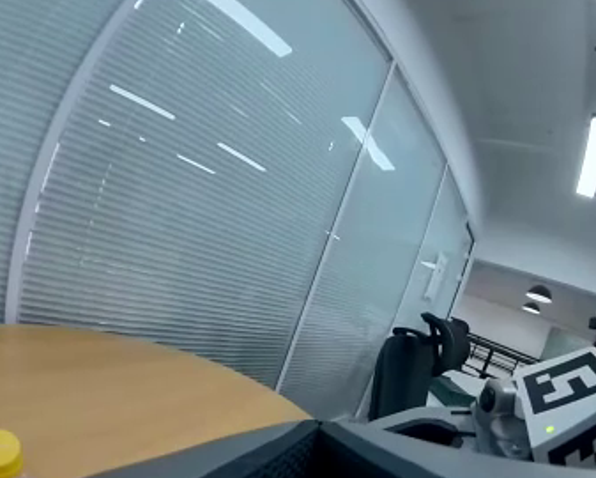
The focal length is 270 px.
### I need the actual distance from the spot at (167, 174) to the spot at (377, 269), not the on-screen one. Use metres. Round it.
about 1.4 metres

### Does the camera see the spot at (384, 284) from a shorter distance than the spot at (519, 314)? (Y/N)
Y

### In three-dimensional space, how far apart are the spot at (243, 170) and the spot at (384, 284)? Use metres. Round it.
about 1.3 metres

